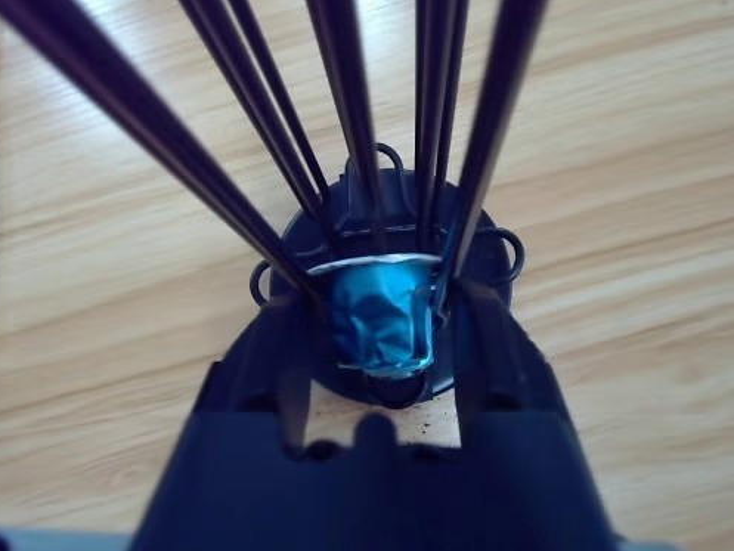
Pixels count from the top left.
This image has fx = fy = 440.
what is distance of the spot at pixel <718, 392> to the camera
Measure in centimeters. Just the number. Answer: 18.1
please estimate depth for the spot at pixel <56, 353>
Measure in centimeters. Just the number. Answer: 21.4
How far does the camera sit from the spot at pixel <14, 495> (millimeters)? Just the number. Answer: 199
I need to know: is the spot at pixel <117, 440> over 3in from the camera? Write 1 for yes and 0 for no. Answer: 1
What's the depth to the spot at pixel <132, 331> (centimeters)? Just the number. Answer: 21.3
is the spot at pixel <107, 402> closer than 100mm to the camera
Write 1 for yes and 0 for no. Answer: 0
